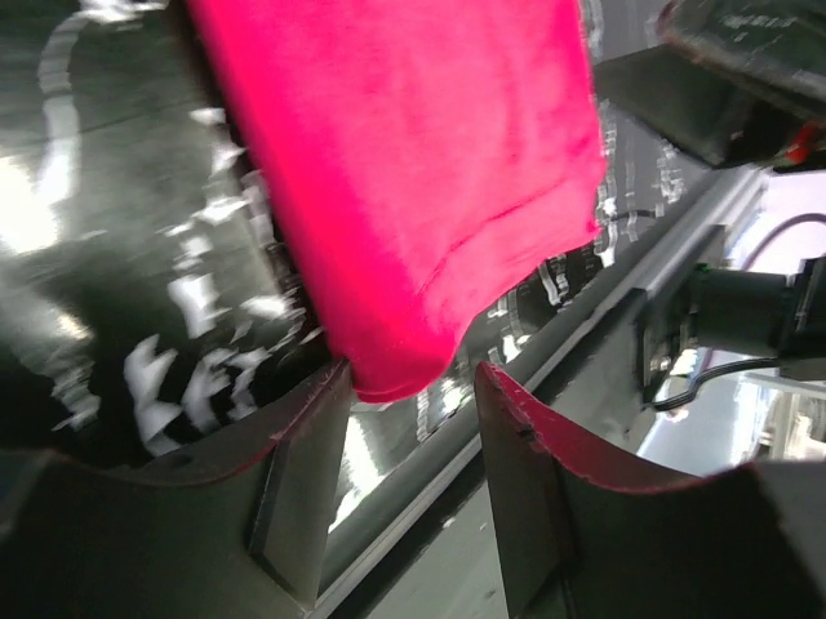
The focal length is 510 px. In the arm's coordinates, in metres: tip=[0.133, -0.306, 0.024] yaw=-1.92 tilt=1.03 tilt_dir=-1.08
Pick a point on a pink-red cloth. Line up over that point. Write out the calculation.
Pink-red cloth: pixel (420, 132)
Going straight down, the gripper lands at: (403, 378)
Error right in the image: about 0.005 m
Error up in the image: about 0.071 m
Image right, in the arm's axes = (cos(yaw), sin(yaw)) = (cos(-1.92), sin(-1.92)) = (-0.342, -0.940)
Image up, in the arm's axes = (-sin(yaw), cos(yaw)) = (0.940, -0.342)
Move = error right * image right + error up * image up = 0.005 * (-0.342, -0.940) + 0.071 * (0.940, -0.342) = (0.065, -0.029) m
Target = tip + move = (0.133, -0.306) + (0.065, -0.029) = (0.198, -0.335) m
Distance to move = sqrt(0.065^2 + (-0.029)^2) = 0.071 m
Lined up already (within 0.02 m)? 0.071 >= 0.02, so no
